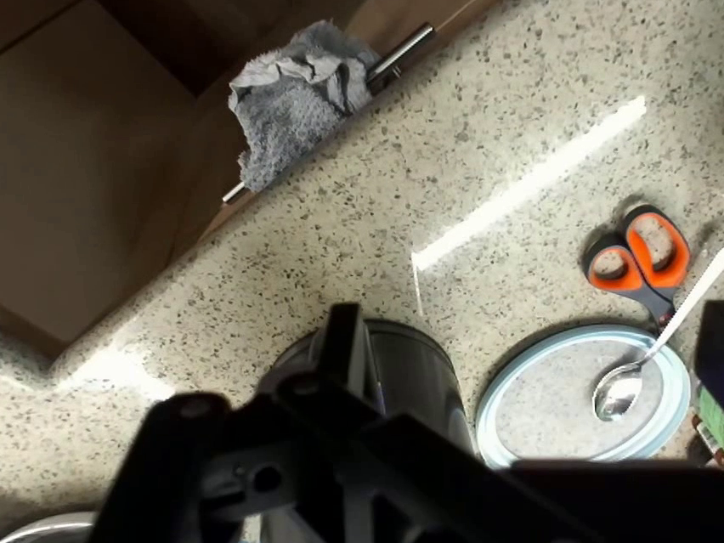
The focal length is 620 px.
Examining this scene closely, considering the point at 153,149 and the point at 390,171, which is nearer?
the point at 390,171

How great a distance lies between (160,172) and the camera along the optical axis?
2.806ft

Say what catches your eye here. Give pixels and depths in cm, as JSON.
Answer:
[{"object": "kettle", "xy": [415, 374], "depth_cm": 42.3}]

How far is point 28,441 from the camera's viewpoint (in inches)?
19.46

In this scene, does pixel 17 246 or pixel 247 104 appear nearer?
pixel 247 104

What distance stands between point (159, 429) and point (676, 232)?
416mm

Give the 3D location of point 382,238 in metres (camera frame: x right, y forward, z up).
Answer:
(0.015, 0.423, 0.023)

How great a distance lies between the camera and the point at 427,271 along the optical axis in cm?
44.1

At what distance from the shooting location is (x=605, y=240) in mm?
435

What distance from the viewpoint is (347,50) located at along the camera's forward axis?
1.565ft

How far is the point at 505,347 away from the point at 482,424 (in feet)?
0.25

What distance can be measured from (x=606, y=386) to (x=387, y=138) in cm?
28.5

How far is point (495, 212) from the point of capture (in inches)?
16.52

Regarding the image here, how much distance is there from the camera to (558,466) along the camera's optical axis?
97 mm

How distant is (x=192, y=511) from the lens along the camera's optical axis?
8.8 centimetres

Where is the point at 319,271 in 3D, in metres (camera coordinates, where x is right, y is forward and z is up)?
(-0.028, 0.433, 0.000)

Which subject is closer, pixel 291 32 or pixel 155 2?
pixel 291 32

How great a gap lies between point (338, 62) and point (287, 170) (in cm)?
8.7
